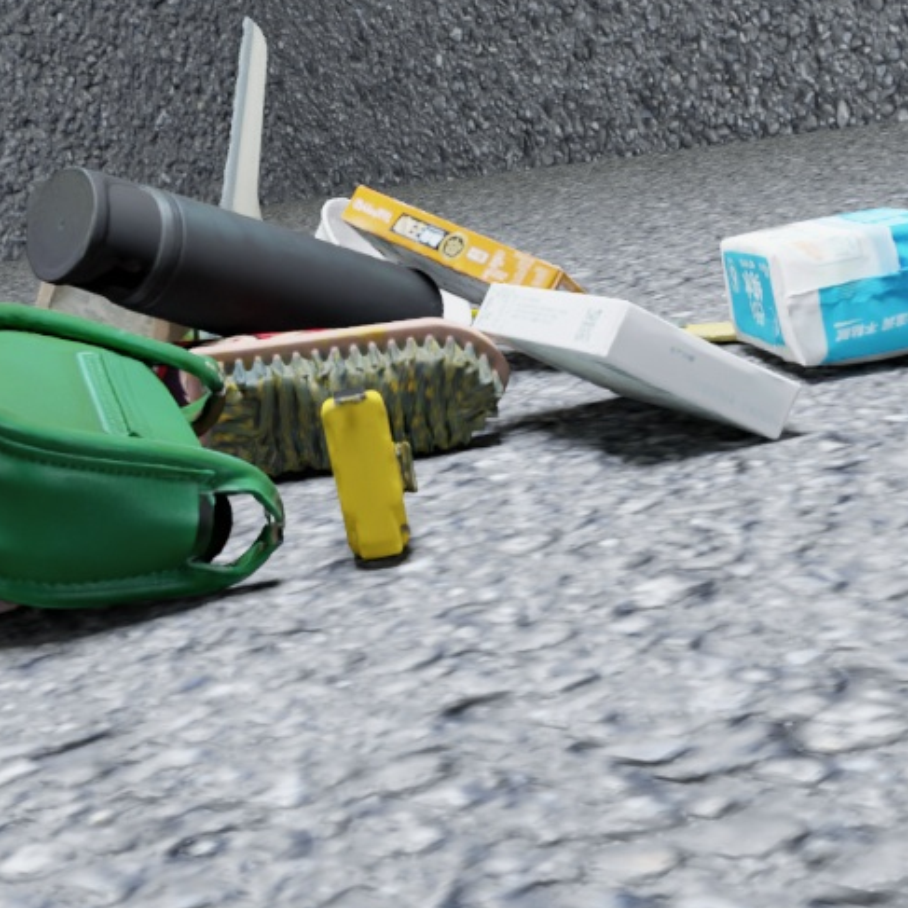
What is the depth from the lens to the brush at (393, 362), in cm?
78.0
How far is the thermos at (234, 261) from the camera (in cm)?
91.5
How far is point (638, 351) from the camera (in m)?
0.725
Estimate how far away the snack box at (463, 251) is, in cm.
97.2
